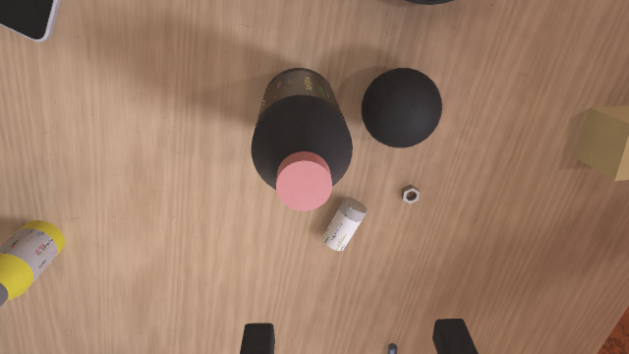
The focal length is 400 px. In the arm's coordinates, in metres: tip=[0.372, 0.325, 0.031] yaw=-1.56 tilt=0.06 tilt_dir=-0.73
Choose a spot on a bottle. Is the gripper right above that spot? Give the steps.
Bottle: pixel (301, 139)
Going straight down, the gripper lands at: (325, 175)
Gap right in the image ≈ -0.012 m
Gap up in the image ≈ 0.012 m
Image right, in the arm's axes = (cos(yaw), sin(yaw)) = (cos(-1.56), sin(-1.56)) = (0.011, -1.000)
Image up, in the arm's axes = (-sin(yaw), cos(yaw)) = (1.000, 0.011)
Move = gap right × image right + gap up × image up = -0.012 × (0.011, -1.000) + 0.012 × (1.000, 0.011) = (0.012, 0.012) m
New position = tip + move = (0.372, 0.325) + (0.012, 0.012) = (0.384, 0.337) m
Length of the move = √(0.012² + 0.012²) = 0.017 m
Lined up (within 0.02 m)? 0.017 < 0.02, so yes
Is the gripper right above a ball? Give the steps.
Ball: pixel (401, 107)
Going straight down, the gripper lands at: (325, 175)
Gap right in the image ≈ 0.066 m
Gap up in the image ≈ 0.006 m
Image right, in the arm's axes = (cos(yaw), sin(yaw)) = (cos(-1.56), sin(-1.56)) = (0.011, -1.000)
Image up, in the arm's axes = (-sin(yaw), cos(yaw)) = (1.000, 0.011)
Move = gap right × image right + gap up × image up = 0.066 × (0.011, -1.000) + 0.006 × (1.000, 0.011) = (0.007, -0.066) m
New position = tip + move = (0.372, 0.325) + (0.007, -0.066) = (0.379, 0.259) m
Length of the move = √(0.007² + (-0.066)²) = 0.066 m
Lined up (within 0.02 m)? 0.066 ≥ 0.02, so no
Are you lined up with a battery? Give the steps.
Battery: pixel (344, 223)
Going straight down, the gripper lands at: (325, 175)
Gap right in the image ≈ 0.030 m
Gap up in the image ≈ -0.120 m
Image right, in the arm's axes = (cos(yaw), sin(yaw)) = (cos(-1.56), sin(-1.56)) = (0.011, -1.000)
Image up, in the arm's axes = (-sin(yaw), cos(yaw)) = (1.000, 0.011)
Move = gap right × image right + gap up × image up = 0.030 × (0.011, -1.000) + (-0.120) × (1.000, 0.011) = (-0.120, -0.031) m
New position = tip + move = (0.372, 0.325) + (-0.120, -0.031) = (0.252, 0.294) m
Length of the move = √((-0.120)² + (-0.031)²) = 0.124 m
Lined up (within 0.02 m)? 0.124 ≥ 0.02, so no
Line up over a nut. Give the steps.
Nut: pixel (411, 198)
Going straight down, the gripper lands at: (325, 175)
Gap right in the image ≈ 0.101 m
Gap up in the image ≈ -0.106 m
Image right, in the arm's axes = (cos(yaw), sin(yaw)) = (cos(-1.56), sin(-1.56)) = (0.011, -1.000)
Image up, in the arm's axes = (-sin(yaw), cos(yaw)) = (1.000, 0.011)
Move = gap right × image right + gap up × image up = 0.101 × (0.011, -1.000) + (-0.106) × (1.000, 0.011) = (-0.105, -0.102) m
New position = tip + move = (0.372, 0.325) + (-0.105, -0.102) = (0.267, 0.223) m
Length of the move = √((-0.105)² + (-0.102)²) = 0.146 m
Lined up already (within 0.02 m)? 0.146 ≥ 0.02, so no
